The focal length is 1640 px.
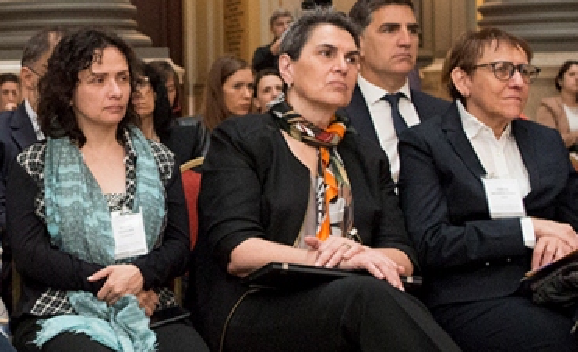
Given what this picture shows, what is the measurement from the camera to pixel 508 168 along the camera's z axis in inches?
185

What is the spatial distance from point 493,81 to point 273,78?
2557 millimetres

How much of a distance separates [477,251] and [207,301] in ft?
2.45

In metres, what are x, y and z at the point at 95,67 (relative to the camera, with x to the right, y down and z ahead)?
(-0.52, -0.29, 4.42)

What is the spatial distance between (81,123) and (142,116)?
6.59 ft

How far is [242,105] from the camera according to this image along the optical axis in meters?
7.33

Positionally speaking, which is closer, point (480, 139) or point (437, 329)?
point (437, 329)

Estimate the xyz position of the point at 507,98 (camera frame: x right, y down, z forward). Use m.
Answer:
(0.62, -0.22, 4.64)

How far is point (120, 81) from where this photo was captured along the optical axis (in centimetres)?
445

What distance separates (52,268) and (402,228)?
99cm

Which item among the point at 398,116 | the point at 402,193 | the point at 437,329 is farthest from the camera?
the point at 398,116

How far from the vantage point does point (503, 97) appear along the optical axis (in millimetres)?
4636

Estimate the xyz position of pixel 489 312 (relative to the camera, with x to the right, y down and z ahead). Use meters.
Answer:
(0.53, 0.36, 4.34)

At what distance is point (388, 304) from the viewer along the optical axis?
394cm

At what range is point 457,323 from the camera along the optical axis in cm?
440

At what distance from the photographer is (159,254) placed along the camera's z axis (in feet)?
14.5

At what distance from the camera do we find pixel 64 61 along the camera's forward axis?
4.47 metres

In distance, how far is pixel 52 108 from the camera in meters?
4.48

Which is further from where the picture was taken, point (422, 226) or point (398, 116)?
point (398, 116)

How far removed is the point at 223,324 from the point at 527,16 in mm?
4286

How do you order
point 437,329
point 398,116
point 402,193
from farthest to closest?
point 398,116 > point 402,193 > point 437,329

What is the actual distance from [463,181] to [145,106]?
2.21m
